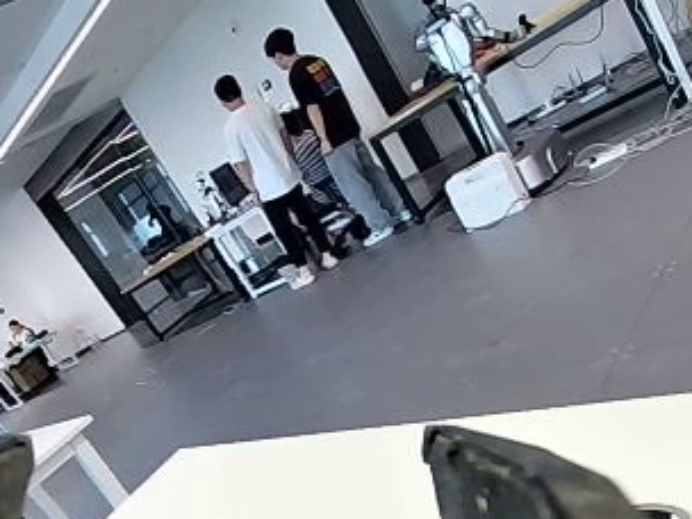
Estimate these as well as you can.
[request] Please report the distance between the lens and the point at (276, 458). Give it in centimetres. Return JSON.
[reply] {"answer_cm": 67.6}
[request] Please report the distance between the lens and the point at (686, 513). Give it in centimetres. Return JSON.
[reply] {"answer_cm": 34.2}
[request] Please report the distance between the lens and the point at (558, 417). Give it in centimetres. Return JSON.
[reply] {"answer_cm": 47.7}
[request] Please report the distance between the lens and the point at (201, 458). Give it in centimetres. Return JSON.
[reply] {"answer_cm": 80.4}
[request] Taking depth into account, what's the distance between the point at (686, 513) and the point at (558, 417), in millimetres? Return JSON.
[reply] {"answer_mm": 137}
